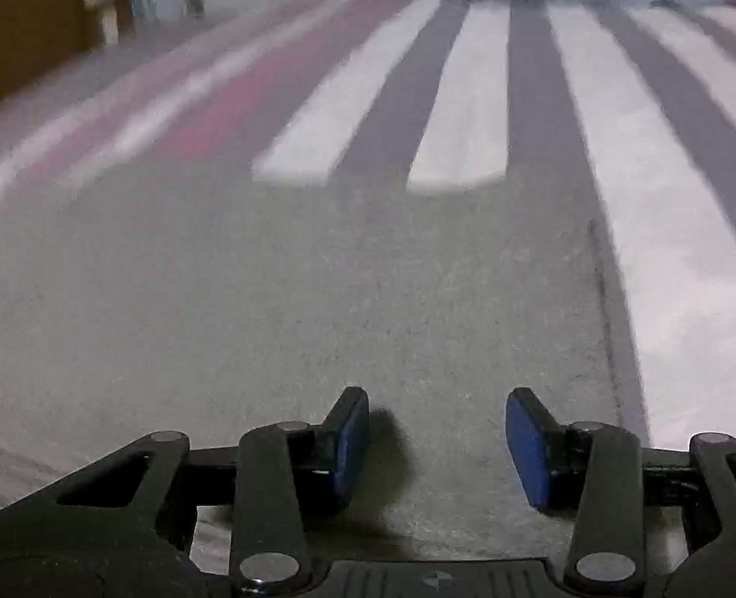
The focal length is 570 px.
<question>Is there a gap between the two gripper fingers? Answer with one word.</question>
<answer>Yes</answer>
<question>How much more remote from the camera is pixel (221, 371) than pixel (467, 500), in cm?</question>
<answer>Pixel (221, 371) sits 5 cm further back.</answer>
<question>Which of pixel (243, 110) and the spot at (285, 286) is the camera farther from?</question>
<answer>pixel (243, 110)</answer>
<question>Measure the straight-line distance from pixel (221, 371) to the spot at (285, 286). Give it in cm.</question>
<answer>Close to 4 cm.</answer>
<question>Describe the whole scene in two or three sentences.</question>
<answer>A black gripper with two open, blue-padded fingers is held over a plain grey piece of fabric. Beyond and beside the grey fabric is a striped cloth surface with white, grey and pinkish-red bands. The far background is blurry, with a brown area in the upper left corner.</answer>
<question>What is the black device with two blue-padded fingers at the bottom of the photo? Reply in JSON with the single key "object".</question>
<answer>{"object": "robot gripper"}</answer>
